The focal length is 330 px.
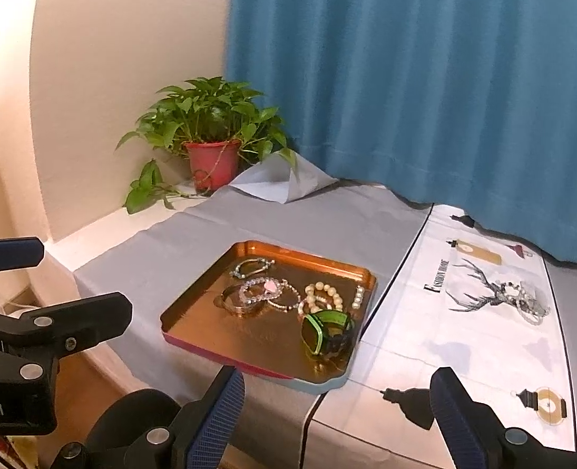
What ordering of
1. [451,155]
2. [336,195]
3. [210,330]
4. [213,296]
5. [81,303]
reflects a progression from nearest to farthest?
[81,303] → [210,330] → [213,296] → [451,155] → [336,195]

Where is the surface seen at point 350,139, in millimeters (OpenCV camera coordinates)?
(156, -253, 819)

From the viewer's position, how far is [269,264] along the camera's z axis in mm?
537

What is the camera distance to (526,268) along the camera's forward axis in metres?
0.56

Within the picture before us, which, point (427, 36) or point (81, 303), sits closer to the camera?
point (81, 303)

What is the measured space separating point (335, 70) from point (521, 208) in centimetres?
59.2

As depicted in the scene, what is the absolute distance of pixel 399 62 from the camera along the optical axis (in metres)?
0.72

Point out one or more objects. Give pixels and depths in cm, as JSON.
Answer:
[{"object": "green watch", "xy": [326, 332], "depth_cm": 35.3}]

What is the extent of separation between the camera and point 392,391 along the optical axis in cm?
31.5

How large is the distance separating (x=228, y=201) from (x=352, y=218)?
306 millimetres

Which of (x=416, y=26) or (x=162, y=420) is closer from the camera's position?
(x=162, y=420)

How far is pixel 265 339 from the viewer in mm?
392

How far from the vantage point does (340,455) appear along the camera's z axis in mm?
275

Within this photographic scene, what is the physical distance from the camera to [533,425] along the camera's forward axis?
9.65 inches

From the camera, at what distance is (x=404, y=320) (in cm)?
42.4

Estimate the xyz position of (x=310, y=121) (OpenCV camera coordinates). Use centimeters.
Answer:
(5.1, -30.9, 84.8)

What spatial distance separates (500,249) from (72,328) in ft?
2.57

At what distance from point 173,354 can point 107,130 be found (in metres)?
0.59
